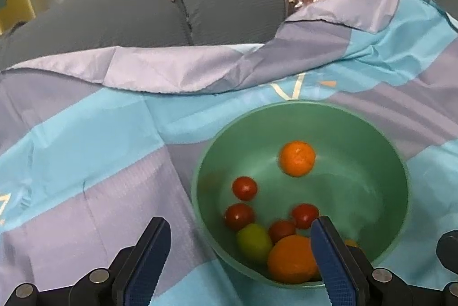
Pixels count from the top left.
Not the length, the width: how wide is the orange at (x=297, y=156)? Tell me briefly.
Probably around 1.7 in.
Estimate, in the real 3D scene, the distance from the orange at (x=297, y=156) to the green bowl at (x=357, y=182). Tell me briefly.
About 3.2 in apart.
